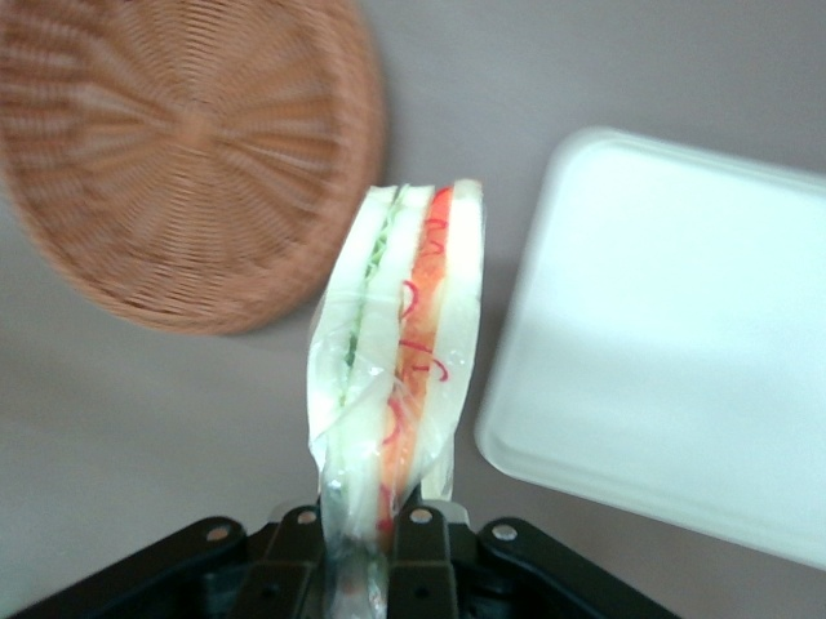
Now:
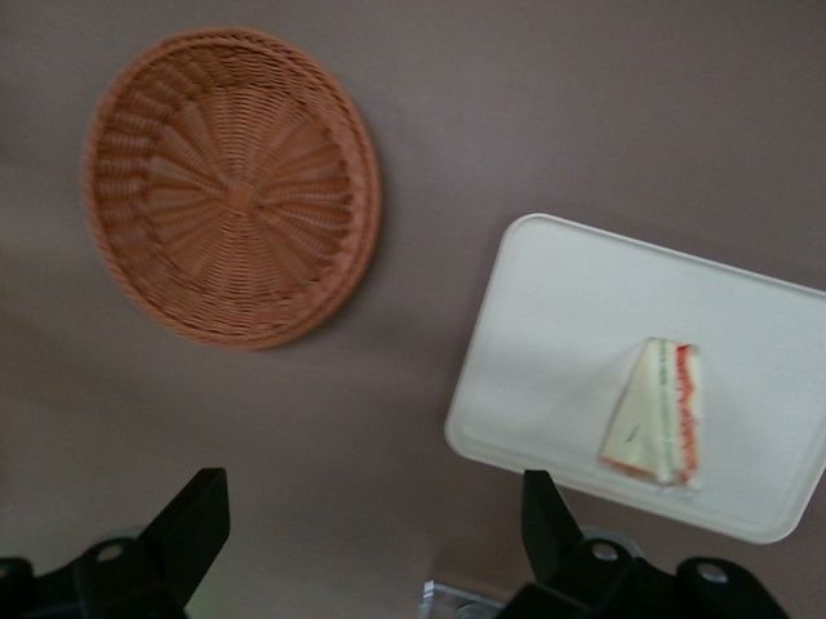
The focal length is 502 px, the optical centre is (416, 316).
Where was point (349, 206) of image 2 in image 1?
[339, 136]
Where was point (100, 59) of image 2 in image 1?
out of view
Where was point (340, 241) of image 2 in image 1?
[328, 185]
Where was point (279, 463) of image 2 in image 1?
[264, 481]
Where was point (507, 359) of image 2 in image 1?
[563, 341]
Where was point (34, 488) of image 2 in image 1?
out of view
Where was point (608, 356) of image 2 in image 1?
[707, 335]
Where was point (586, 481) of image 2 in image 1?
[674, 507]
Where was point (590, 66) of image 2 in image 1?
out of view
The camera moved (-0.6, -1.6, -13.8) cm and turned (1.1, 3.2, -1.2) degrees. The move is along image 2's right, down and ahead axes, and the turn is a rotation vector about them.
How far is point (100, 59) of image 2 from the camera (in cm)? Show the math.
Same point in image 1: out of view, so can't triangulate
Depth by eye: about 51.1 cm
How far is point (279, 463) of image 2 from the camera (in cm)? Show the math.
Same point in image 1: (264, 481)
Lens distortion: small
Without the rotation = (264, 481) rotated by (-1.1, -3.2, 1.2) degrees = (228, 491)
Shift in x = 228 - 279 = -51 px
Pixels from centre = 228 - 416 = -188 px
Depth = (focal length * move right - pixels from centre * move ahead) / shift = (502 * (-0.6) - (-188) * (-13.8)) / (-51) = (-301.2 - 2594.4) / (-51) = -2895.6 / (-51) = 56.8 cm
